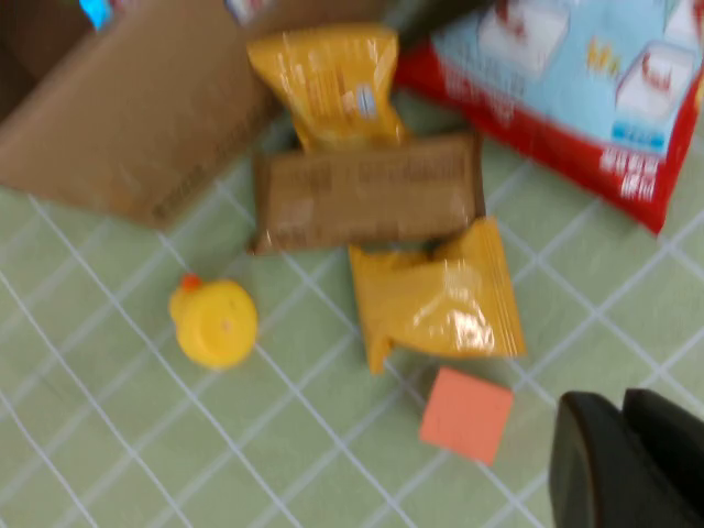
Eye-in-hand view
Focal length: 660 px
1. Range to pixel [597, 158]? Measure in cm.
about 29.7 cm
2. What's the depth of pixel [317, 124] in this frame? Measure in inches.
about 13.4 in
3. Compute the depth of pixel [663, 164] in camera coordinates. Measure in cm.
about 29.5 cm
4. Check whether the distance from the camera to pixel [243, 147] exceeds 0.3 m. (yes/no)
yes
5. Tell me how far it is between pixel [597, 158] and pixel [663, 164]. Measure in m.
about 0.028 m
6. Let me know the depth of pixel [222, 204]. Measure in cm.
about 39.0 cm
